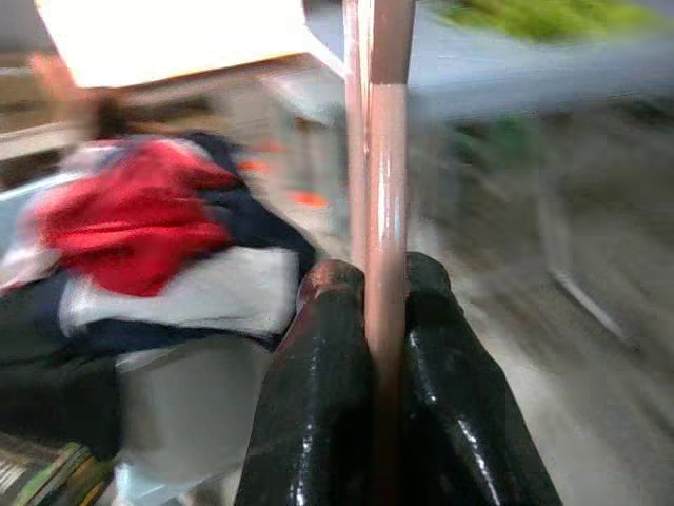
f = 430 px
Operator: Estimate the camera's range to the spot at <88, 185>.
Robot: Approximately 38.8 cm.
Operator: The spot at <116, 197> — depth?
Robot: Approximately 38.1 cm.
Operator: closer one? the spot at <476, 355> / the spot at <121, 214>
Robot: The spot at <476, 355>.
Operator: Pick the farther one: the spot at <135, 236> or the spot at <648, 375>.
Robot: The spot at <648, 375>.
Operator: Give me the direct distance from the spot at <476, 355> to the spot at <116, 197>.
Robot: Approximately 39.3 cm.
